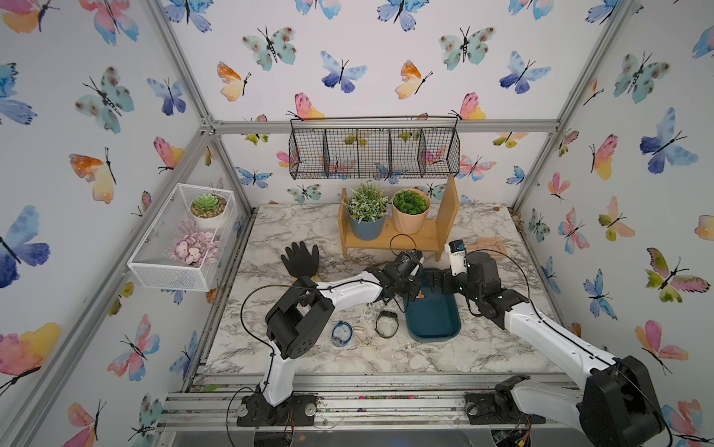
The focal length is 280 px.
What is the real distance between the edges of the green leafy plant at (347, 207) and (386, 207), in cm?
13.3
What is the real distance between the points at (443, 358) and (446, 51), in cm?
90.2
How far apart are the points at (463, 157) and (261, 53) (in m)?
0.767
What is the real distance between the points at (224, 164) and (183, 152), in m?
0.193
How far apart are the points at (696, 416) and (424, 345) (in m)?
0.574
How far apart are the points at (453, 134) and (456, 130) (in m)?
0.017
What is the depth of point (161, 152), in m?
0.775
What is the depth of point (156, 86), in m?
0.749
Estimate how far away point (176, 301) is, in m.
0.826
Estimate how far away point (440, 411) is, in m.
0.760
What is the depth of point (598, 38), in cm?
76.7
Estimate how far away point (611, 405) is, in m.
0.400
